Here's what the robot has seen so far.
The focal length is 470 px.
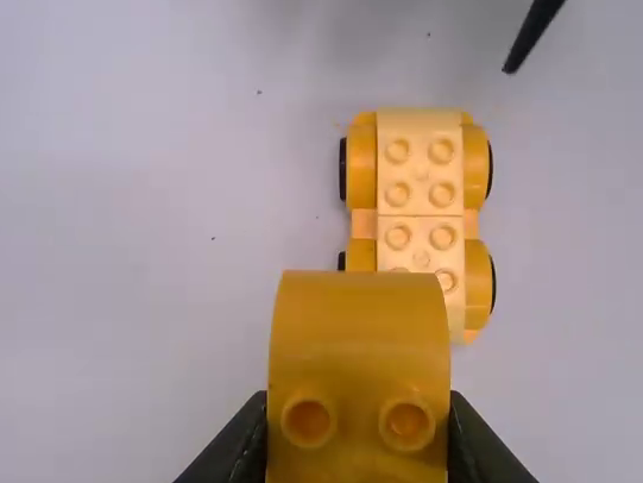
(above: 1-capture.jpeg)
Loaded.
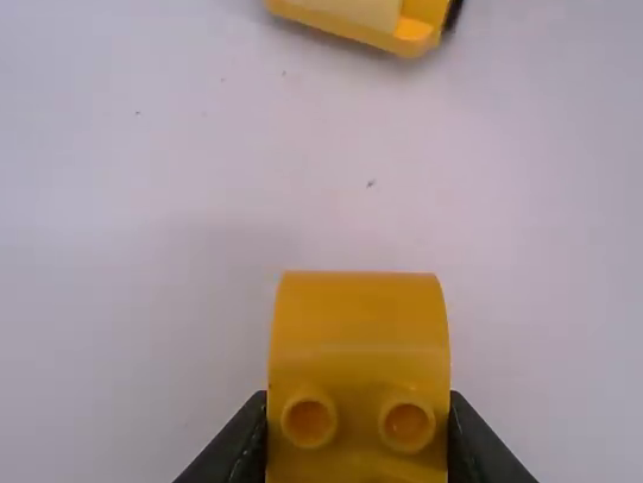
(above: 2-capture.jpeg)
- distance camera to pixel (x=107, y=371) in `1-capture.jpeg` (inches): 8
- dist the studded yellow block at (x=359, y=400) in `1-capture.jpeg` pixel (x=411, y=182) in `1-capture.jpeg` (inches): 4
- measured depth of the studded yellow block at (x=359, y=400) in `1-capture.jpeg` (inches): 3
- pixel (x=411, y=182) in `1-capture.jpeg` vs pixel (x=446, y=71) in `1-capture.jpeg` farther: pixel (x=446, y=71) in `1-capture.jpeg`
